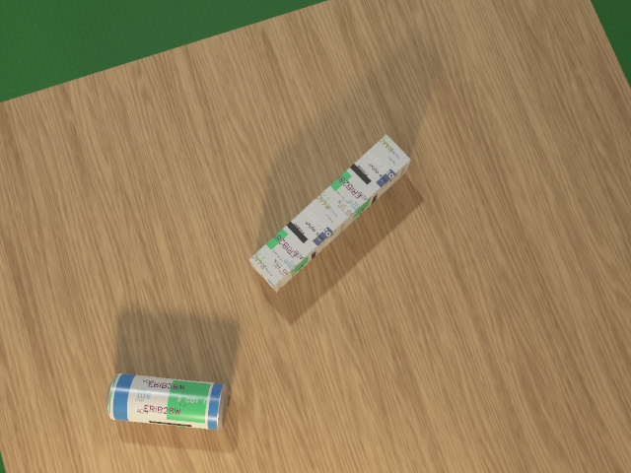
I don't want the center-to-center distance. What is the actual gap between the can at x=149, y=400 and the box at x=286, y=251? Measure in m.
0.126
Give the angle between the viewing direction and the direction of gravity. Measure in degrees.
11
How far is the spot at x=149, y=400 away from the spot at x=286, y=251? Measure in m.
0.231
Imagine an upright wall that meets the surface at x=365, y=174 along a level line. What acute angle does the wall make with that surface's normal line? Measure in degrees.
0
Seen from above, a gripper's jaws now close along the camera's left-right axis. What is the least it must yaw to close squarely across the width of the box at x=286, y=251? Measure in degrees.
45
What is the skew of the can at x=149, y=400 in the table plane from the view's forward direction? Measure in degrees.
86
